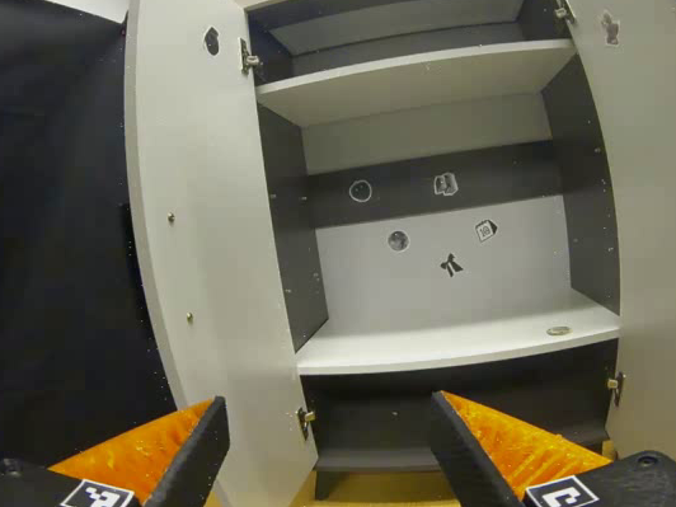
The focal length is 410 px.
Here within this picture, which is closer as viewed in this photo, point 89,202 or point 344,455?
point 344,455

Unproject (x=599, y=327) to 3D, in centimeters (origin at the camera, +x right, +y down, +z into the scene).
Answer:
(35.5, 12.2, 46.5)

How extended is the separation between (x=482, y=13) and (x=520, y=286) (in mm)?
590

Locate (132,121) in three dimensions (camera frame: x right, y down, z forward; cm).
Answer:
(-16.8, -12.0, 28.6)

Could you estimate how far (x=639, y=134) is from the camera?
12.89 inches

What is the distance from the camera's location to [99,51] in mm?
909

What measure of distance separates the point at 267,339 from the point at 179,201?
226 millimetres

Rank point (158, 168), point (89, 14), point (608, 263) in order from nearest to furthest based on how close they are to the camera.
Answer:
point (158, 168) → point (608, 263) → point (89, 14)

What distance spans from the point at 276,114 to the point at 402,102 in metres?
0.226

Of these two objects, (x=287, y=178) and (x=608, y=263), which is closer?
(x=608, y=263)

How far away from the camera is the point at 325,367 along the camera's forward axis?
0.524 metres

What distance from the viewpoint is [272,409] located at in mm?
457

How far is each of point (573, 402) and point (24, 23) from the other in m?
1.553

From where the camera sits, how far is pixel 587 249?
1.893ft

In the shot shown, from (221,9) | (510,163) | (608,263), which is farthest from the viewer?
(510,163)

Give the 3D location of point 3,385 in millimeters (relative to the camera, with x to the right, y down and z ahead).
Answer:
(-781, 380, 668)

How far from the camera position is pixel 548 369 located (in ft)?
2.287

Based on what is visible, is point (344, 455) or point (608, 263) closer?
point (608, 263)

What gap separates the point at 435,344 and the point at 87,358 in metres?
0.884

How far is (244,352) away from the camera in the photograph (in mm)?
417

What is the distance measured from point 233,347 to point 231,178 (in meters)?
0.210

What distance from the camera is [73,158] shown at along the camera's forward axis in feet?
2.896

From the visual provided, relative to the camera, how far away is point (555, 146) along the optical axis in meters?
0.648
